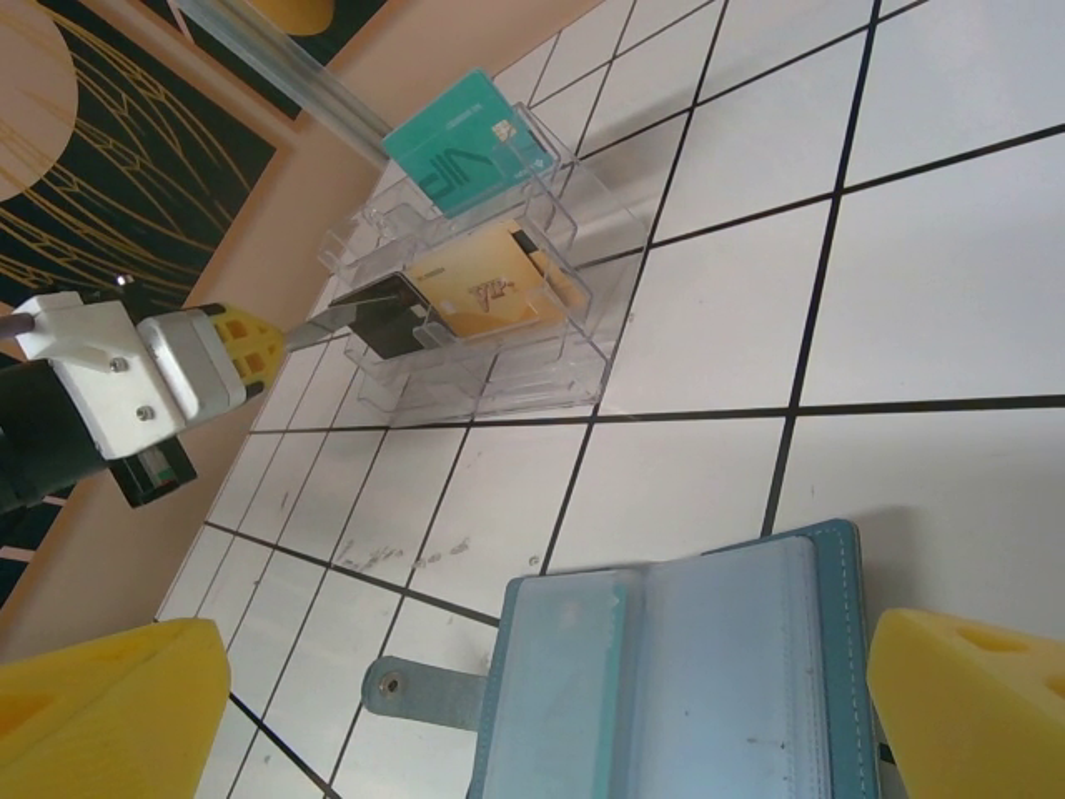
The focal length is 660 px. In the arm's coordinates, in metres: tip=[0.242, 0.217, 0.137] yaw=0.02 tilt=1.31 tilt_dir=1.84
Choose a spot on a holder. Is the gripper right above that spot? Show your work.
Holder: pixel (541, 716)
Where the gripper would land: (869, 782)
Error right in the picture ≈ -0.108 m
Error up in the picture ≈ 0.040 m
Picture right, in the arm's axes = (cos(yaw), sin(yaw)) = (cos(0.02), sin(0.02)) = (1.000, 0.020)
Picture up, in the arm's axes = (-sin(yaw), cos(yaw)) = (-0.020, 1.000)
Move = error right * picture right + error up * picture up = -0.108 * (1.000, 0.020) + 0.040 * (-0.020, 1.000) = (-0.109, 0.038) m
Target = tip + move = (0.242, 0.217) + (-0.109, 0.038) = (0.133, 0.255) m
Distance to move = sqrt((-0.109)^2 + 0.038^2) = 0.115 m
Lined up (within 0.02 m)? 0.115 >= 0.02, so no
